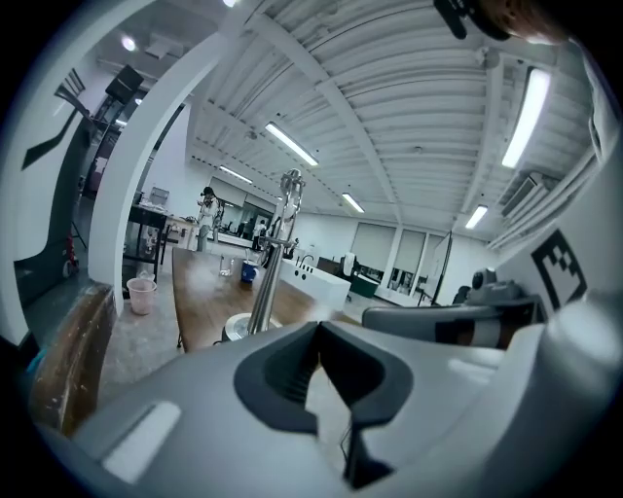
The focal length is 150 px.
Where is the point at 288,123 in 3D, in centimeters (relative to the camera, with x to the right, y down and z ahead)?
(-39.6, -200.6, 187.7)

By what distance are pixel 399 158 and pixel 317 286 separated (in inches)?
96.22

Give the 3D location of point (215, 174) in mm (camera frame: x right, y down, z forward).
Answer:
(-3139, -2408, 3884)

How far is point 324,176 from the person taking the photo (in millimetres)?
3394

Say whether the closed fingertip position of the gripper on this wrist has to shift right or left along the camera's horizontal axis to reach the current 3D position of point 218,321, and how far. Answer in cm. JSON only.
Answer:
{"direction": "left", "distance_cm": 24.9}

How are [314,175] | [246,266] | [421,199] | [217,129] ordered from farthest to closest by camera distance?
1. [314,175]
2. [421,199]
3. [217,129]
4. [246,266]

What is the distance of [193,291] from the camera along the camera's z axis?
386mm

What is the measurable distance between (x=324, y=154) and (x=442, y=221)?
356.0 centimetres

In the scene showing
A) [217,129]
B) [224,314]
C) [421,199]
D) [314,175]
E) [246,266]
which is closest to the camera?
[224,314]

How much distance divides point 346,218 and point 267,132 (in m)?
3.300

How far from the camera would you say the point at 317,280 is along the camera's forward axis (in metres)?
2.193

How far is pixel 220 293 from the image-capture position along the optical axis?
1.484 feet

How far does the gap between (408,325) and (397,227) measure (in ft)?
15.744

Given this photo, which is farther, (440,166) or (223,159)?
(223,159)

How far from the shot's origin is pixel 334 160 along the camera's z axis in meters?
2.638

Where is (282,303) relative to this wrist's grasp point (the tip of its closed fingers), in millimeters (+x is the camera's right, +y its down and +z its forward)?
(-130, 162, 442)

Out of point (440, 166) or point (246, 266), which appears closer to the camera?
point (246, 266)

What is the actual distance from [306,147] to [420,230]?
3897 millimetres

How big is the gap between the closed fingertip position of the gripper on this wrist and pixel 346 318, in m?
0.546

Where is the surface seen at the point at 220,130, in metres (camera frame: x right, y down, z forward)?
(-1.913, -2.446, 2.214)

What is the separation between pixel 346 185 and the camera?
3.518 m

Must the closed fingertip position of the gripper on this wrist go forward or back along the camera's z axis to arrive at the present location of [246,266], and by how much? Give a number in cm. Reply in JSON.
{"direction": "forward", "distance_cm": 51.6}

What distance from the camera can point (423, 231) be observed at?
380.8 cm

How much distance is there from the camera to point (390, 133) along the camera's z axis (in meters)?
1.559

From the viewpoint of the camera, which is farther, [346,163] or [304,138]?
[346,163]

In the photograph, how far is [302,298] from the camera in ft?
2.234

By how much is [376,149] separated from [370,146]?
18.2 centimetres
